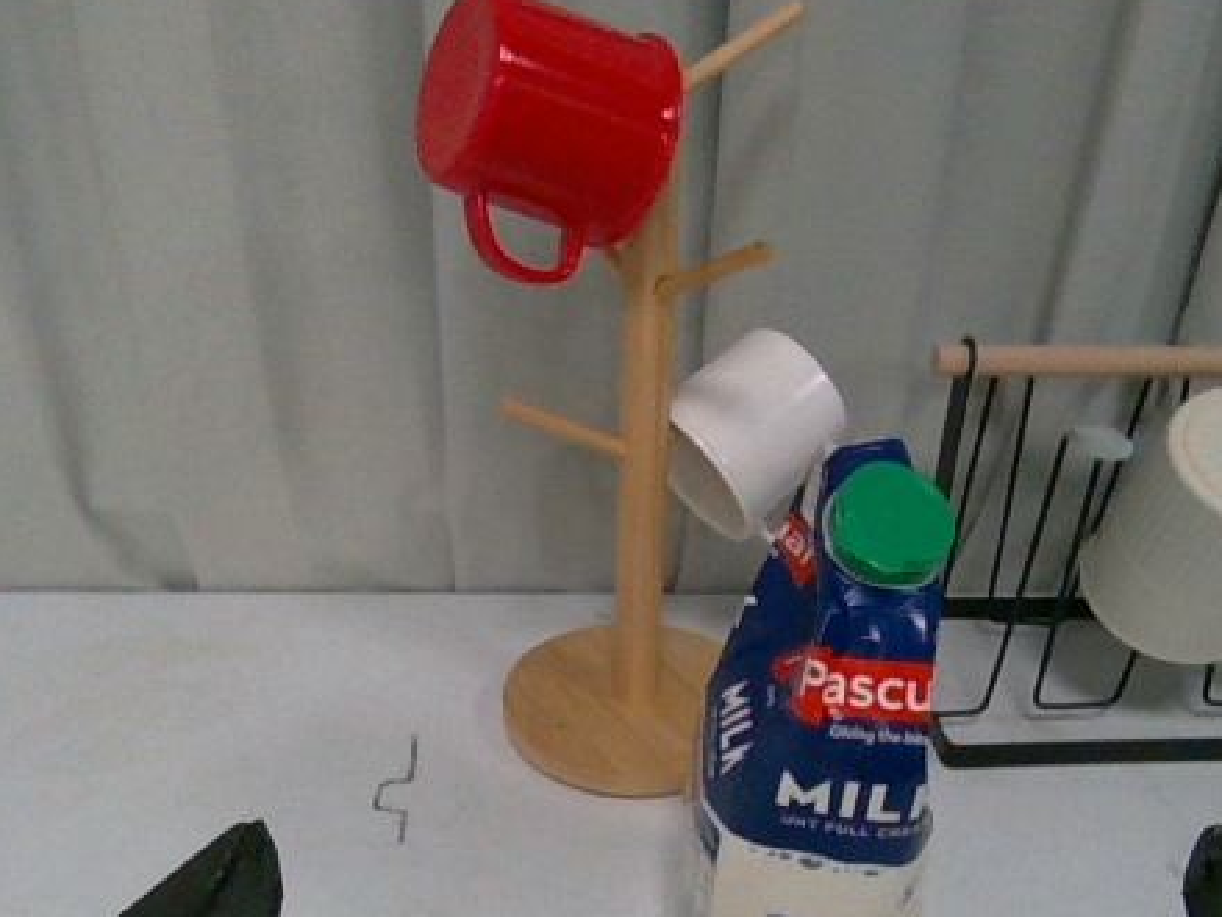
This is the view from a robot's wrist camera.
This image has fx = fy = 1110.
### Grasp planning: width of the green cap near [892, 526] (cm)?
3 centimeters.

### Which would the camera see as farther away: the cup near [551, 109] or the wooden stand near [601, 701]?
The wooden stand.

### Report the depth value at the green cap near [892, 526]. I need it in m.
0.27 meters.

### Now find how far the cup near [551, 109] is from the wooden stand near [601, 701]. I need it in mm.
269 millimeters.

